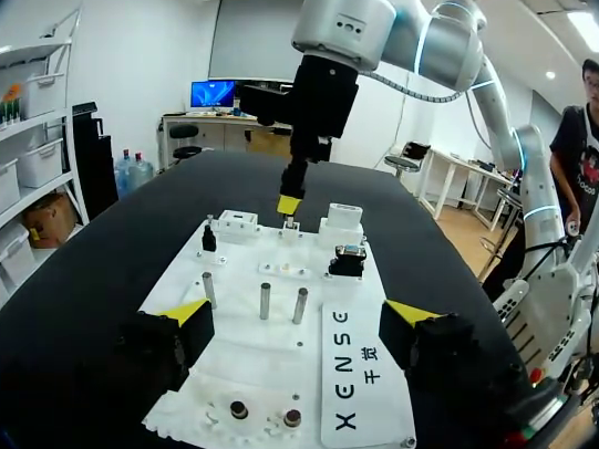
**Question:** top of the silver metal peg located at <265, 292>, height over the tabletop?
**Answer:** approx. 4.5 cm

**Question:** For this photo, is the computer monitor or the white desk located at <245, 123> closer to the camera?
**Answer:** the white desk

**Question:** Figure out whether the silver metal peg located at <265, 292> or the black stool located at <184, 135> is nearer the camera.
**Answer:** the silver metal peg

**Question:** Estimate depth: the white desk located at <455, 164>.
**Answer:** approx. 203.6 cm

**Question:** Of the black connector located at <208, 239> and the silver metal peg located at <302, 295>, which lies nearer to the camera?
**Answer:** the silver metal peg

